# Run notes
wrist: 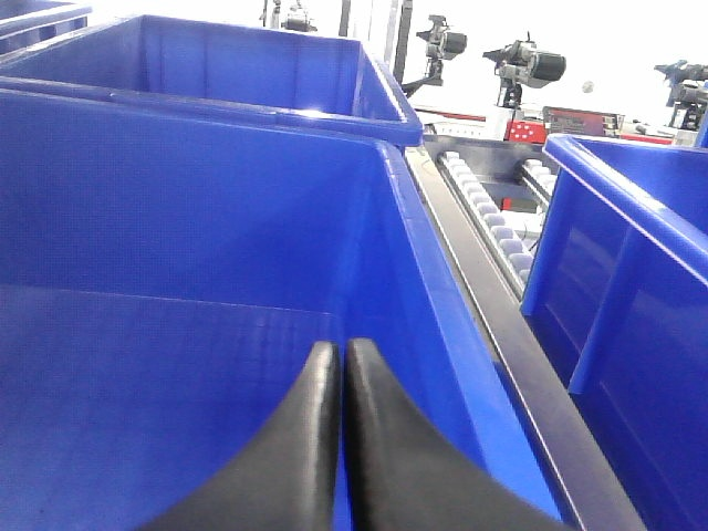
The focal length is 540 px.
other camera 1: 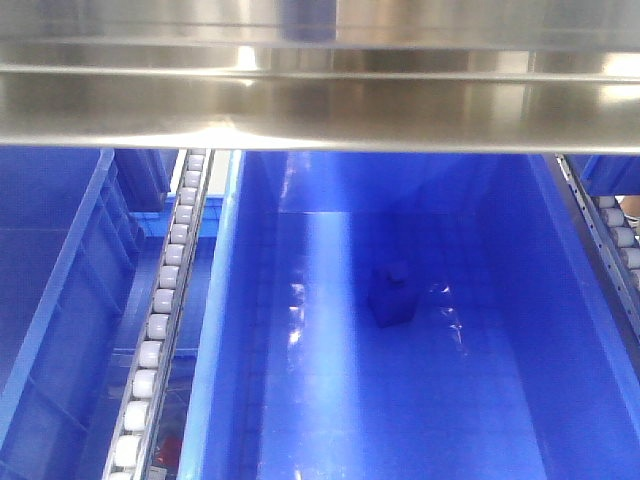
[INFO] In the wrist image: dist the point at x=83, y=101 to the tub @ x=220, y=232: 13.3 centimetres
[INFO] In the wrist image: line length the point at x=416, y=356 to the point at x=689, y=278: 18.4 centimetres
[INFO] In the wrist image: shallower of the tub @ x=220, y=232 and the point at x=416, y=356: The point at x=416, y=356
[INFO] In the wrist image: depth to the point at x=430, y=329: 21.6 centimetres
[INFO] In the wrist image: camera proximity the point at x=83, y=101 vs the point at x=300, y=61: The point at x=83, y=101
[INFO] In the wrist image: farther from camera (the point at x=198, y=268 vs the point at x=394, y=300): The point at x=198, y=268
